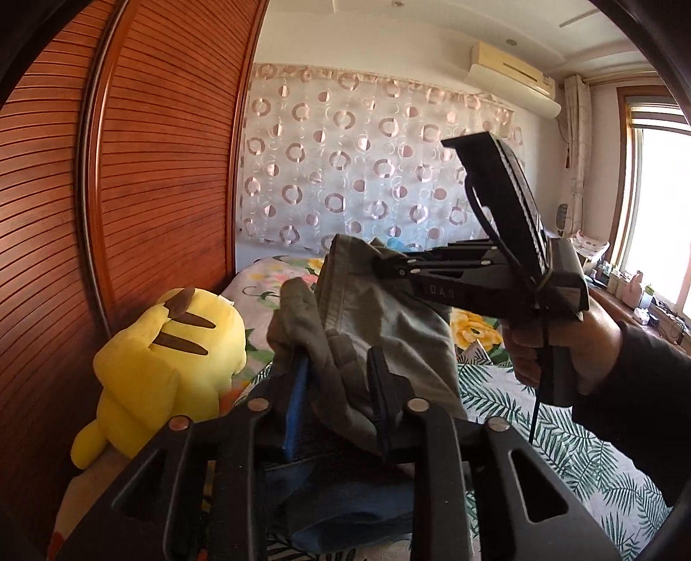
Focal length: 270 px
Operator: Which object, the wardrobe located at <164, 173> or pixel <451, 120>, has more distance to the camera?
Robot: pixel <451, 120>
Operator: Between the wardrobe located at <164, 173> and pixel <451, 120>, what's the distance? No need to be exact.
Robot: 203 centimetres
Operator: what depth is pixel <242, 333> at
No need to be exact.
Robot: 57 centimetres
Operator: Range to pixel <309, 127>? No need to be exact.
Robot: 179 centimetres
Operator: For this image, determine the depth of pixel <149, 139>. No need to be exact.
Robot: 47 centimetres
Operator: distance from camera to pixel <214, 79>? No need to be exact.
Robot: 64 centimetres
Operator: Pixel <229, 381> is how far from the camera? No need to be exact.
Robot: 48 centimetres
